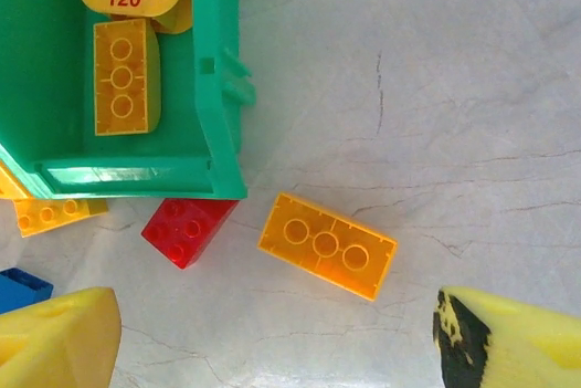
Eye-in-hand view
**If you sort the blue lego located at x=14, y=291 and the red lego located at x=189, y=228 by negative x ascending, which is at index 0, the red lego located at x=189, y=228 or the blue lego located at x=14, y=291?
A: the red lego
B: the blue lego**
A

**With x increasing rightward in the image, would sorting the list [the loose yellow-orange lego located at x=328, y=245, the yellow-orange brick located at x=123, y=76] by ascending x leave it unchanged?
A: yes
B: no**
B

**If you spun the picture half a turn, which of the blue lego located at x=14, y=291 or the red lego located at x=189, y=228 would sit lower in the frame?
A: the blue lego
B: the red lego**
B

**Which way would a fan aimed from the yellow-orange brick located at x=123, y=76 at the loose yellow-orange lego located at x=328, y=245 push the air, left or right as seen by the camera?
A: left
B: right**
B

**Which of the yellow-orange brick located at x=123, y=76 or the red lego located at x=189, y=228 leaves more empty space between itself and the top of the image?
A: the yellow-orange brick
B: the red lego**
B

**Suppose a robot labels objects in order along a horizontal pass, and the red lego located at x=189, y=228 gets an earlier label than the small yellow lego located at x=51, y=215. Did it start at the left or right?
A: right
B: left**
A

